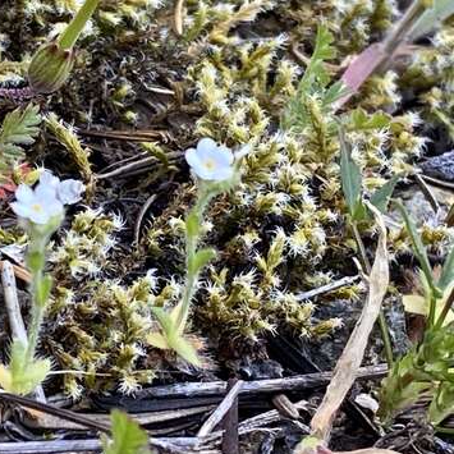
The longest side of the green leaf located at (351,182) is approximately 1.6 centimetres.
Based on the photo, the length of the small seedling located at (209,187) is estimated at 3.4 centimetres.
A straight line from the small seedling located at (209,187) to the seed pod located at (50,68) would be 4.6 centimetres long.
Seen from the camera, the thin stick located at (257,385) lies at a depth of 24.3 centimetres.
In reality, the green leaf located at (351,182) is 0.3 centimetres wide.
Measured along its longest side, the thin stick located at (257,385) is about 4.4 centimetres.
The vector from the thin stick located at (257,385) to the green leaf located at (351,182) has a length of 4.0 centimetres.
